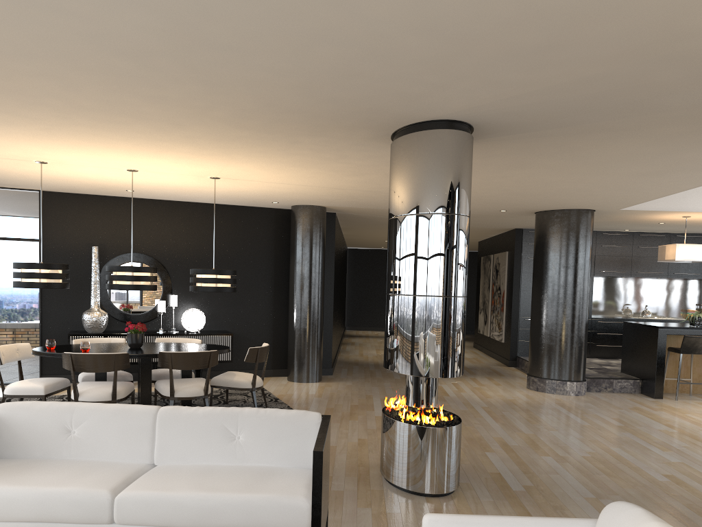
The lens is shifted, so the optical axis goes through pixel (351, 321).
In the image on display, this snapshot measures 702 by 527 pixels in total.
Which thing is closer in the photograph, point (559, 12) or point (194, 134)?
point (559, 12)

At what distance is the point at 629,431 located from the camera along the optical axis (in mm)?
6785

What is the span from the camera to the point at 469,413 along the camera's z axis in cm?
749

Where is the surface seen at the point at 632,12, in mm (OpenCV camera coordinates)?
(1188, -1305, 2554)

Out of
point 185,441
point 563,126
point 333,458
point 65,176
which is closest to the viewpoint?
point 185,441

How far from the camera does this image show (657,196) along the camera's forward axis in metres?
7.44

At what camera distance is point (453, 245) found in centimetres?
435

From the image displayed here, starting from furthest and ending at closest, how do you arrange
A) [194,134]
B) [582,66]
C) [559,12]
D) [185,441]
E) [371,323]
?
[371,323], [194,134], [185,441], [582,66], [559,12]

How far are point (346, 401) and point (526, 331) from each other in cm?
533

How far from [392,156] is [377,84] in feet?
3.76

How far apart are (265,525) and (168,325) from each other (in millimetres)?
6811

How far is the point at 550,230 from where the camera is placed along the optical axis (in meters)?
9.02

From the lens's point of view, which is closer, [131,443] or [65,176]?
[131,443]

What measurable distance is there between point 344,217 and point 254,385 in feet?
15.7

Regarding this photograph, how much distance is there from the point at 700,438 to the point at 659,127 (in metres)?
3.80

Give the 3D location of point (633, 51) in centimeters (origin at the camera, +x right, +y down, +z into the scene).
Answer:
(139, -132, 297)

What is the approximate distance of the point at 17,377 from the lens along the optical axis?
28.0 ft

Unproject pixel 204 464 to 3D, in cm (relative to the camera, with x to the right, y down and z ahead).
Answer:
(-85, 83, 350)

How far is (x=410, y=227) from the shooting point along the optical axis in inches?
175

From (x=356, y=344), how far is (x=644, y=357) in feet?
25.6

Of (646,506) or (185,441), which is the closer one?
(185,441)

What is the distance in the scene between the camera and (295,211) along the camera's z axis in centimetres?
932

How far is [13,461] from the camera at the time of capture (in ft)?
11.3
